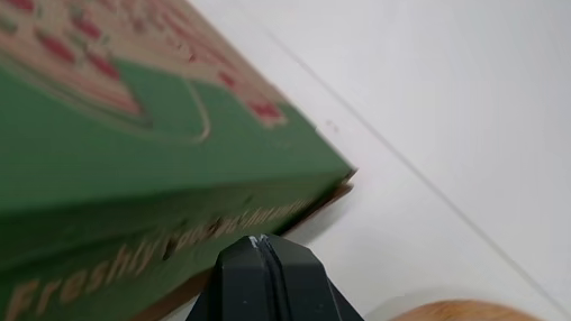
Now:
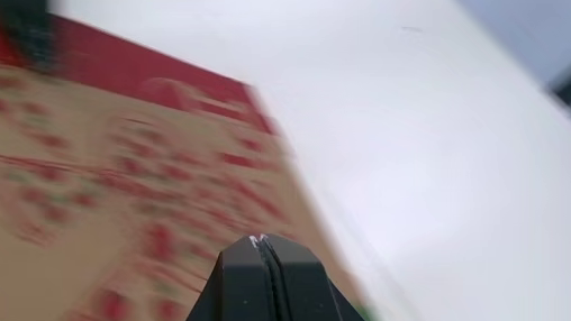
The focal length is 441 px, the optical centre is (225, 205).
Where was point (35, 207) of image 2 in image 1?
out of view
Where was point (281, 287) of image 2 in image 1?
on the gripper
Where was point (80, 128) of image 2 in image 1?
out of view
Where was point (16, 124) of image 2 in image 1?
out of view
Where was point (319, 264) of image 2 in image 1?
on the gripper
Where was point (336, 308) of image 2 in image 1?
on the gripper
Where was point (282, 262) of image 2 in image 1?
on the gripper
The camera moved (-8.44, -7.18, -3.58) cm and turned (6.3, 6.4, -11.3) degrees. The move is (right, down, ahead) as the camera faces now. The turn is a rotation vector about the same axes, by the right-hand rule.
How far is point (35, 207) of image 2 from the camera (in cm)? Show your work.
In image 1: out of view, so can't triangulate
Depth by eye ~ 14.2 cm
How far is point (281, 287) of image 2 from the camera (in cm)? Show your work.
In image 1: it moves with the camera, so can't triangulate
Depth by eye ~ 7.1 cm
